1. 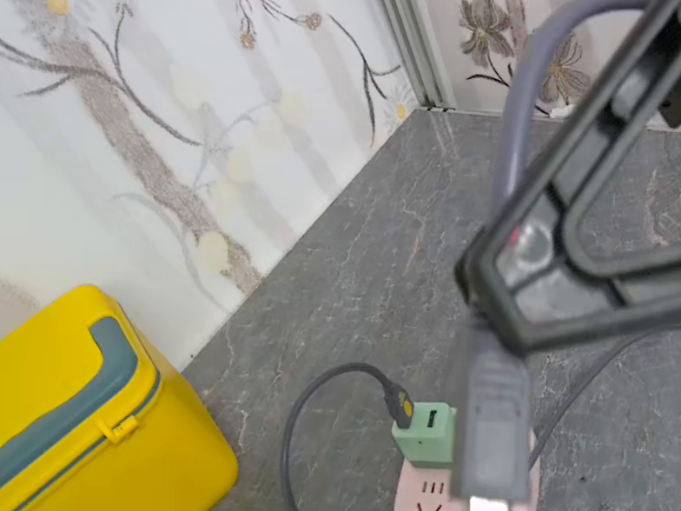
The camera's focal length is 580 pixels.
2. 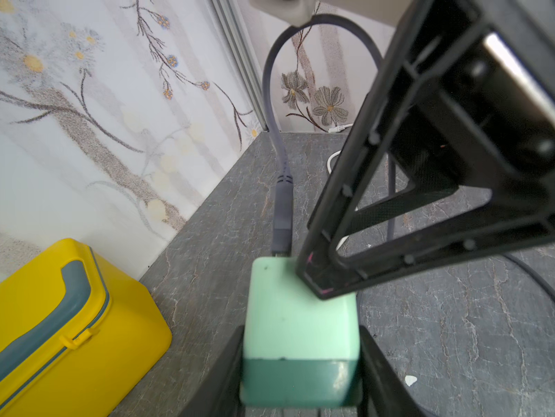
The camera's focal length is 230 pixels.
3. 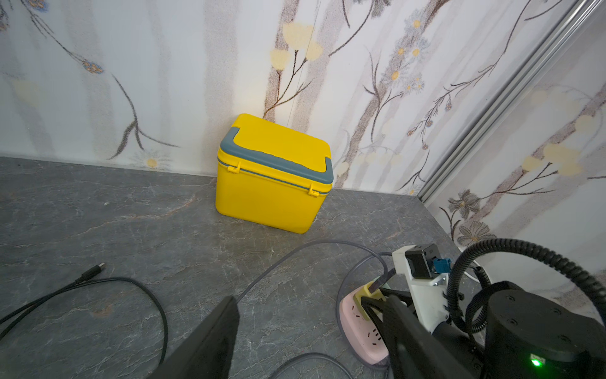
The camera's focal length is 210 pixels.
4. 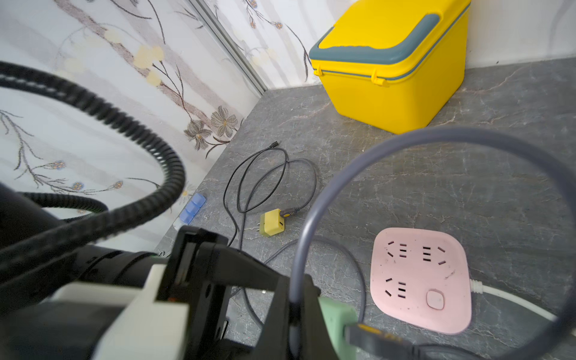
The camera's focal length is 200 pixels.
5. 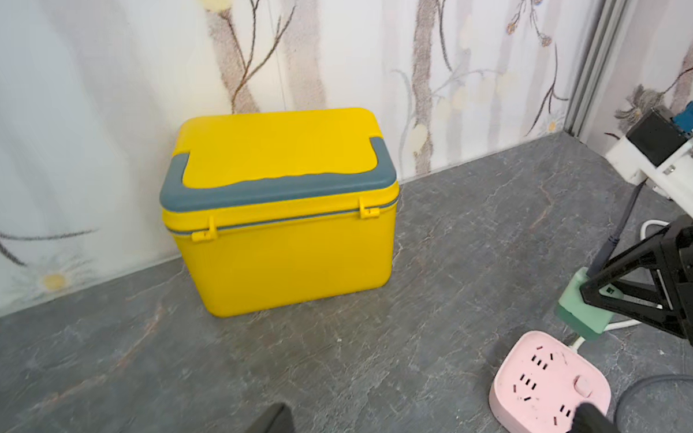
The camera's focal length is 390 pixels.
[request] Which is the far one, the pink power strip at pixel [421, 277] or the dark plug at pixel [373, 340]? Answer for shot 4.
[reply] The pink power strip
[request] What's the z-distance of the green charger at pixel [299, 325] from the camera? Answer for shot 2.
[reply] About 77 millimeters
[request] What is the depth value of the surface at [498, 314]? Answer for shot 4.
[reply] About 203 millimeters
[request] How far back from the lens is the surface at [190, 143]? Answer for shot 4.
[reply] About 712 millimeters
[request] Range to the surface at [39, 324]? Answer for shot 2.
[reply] About 254 millimeters
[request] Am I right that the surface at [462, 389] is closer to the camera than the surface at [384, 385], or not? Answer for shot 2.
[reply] No
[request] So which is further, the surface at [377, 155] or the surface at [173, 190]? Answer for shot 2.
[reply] The surface at [173, 190]
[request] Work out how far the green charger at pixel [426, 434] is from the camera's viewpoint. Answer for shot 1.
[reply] About 392 millimeters
